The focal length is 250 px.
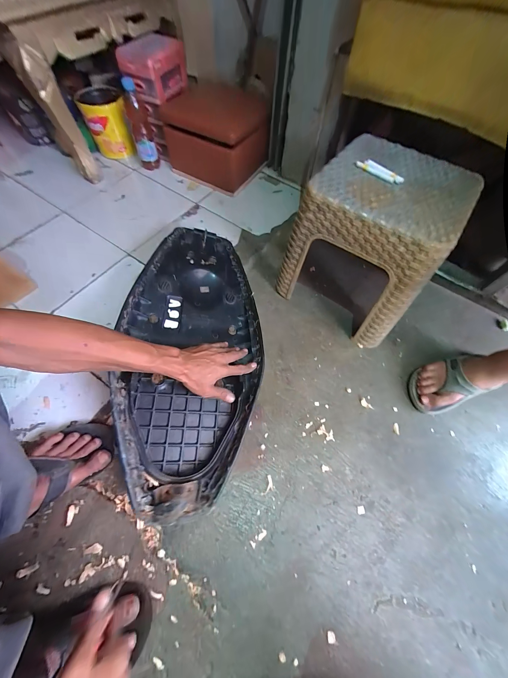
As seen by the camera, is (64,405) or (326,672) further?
(64,405)

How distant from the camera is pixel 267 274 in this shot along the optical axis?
0.723 meters

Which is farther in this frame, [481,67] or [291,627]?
[481,67]

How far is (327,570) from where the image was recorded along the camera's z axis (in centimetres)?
42.7

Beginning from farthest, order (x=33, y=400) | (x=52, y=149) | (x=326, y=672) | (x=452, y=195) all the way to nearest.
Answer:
1. (x=52, y=149)
2. (x=33, y=400)
3. (x=452, y=195)
4. (x=326, y=672)

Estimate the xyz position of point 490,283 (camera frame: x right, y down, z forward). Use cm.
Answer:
(65.5, -15.4, 68.4)

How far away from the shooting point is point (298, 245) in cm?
54.7

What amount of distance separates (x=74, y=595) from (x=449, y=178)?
3.304 ft

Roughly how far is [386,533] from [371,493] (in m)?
0.064

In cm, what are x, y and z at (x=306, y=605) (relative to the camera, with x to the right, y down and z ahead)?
(8.6, 43.8, 40.5)

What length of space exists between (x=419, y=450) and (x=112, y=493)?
628 mm

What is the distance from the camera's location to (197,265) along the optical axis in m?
0.646

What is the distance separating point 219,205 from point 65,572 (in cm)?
95.4

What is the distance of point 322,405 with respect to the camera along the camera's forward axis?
1.841ft

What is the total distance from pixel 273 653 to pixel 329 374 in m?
0.477

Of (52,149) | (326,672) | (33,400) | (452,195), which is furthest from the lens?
(52,149)

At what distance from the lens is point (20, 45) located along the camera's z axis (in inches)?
22.07

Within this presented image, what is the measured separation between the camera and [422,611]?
40.9cm

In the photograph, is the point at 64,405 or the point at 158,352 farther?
the point at 64,405

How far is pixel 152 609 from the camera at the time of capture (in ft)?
1.306

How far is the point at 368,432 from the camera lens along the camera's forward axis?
1.768 feet

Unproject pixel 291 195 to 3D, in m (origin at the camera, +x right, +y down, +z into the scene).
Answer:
(0.136, -0.516, 0.887)

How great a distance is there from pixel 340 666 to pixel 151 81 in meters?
1.330
